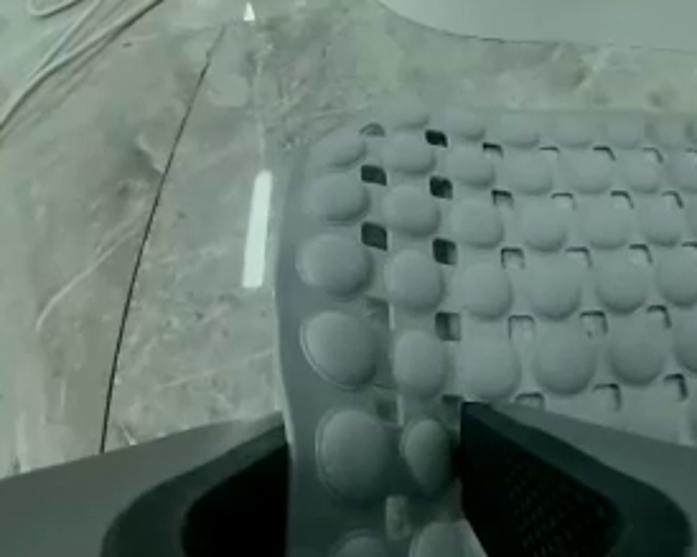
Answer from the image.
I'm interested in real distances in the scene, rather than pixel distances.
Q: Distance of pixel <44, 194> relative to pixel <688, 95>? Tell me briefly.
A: approx 379 millimetres
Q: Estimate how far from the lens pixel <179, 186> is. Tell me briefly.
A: Around 174 millimetres.
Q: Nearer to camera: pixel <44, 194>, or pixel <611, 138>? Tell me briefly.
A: Pixel <611, 138> is nearer.
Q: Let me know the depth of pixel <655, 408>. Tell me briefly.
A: Approximately 107 millimetres.
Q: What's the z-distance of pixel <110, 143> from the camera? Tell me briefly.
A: Looks like 195 millimetres.
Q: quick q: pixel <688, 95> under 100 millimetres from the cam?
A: No.
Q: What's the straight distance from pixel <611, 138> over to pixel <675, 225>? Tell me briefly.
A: It's about 53 millimetres.
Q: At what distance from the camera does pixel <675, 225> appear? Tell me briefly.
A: Its depth is about 128 millimetres.
